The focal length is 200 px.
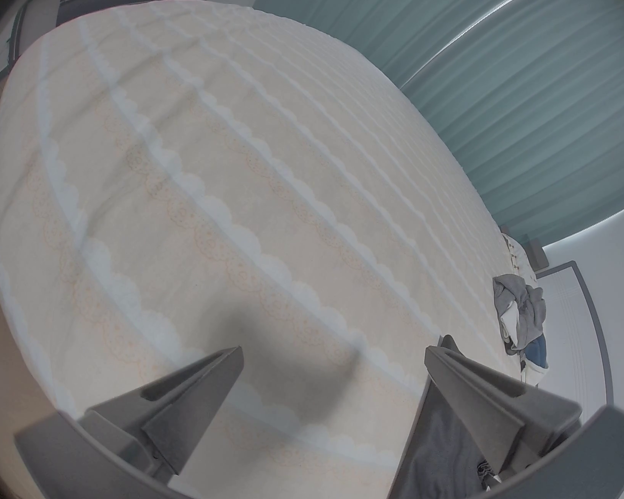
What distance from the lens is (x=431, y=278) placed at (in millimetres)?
240

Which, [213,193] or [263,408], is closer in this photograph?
[263,408]

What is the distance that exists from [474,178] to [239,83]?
5.359 feet

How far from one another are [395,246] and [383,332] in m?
0.104

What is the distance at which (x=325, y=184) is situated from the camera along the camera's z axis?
20.0 cm

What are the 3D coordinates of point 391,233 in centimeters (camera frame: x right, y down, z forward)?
(9.5, -1.9, 22.6)

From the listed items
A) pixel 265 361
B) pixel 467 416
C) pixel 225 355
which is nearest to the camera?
pixel 467 416

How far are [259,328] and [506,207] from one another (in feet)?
6.086

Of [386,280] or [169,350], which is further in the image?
[386,280]

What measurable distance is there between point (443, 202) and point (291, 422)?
19.28 inches

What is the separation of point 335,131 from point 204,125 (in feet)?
0.572

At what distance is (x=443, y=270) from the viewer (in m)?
0.267

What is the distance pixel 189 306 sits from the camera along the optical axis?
10.0 cm

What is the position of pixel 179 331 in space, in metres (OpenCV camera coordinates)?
(-0.072, 0.043, 0.092)

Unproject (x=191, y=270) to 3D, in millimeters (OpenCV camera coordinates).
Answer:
(-72, 12, 109)

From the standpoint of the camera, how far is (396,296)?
190 millimetres

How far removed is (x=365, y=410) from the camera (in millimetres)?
124

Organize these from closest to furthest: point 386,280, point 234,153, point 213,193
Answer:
point 213,193 → point 234,153 → point 386,280

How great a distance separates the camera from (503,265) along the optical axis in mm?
625

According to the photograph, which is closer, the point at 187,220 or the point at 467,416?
the point at 467,416

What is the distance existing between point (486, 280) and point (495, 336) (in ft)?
0.490

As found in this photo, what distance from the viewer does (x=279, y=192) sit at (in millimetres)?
166

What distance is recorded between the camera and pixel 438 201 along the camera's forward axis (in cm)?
37.5
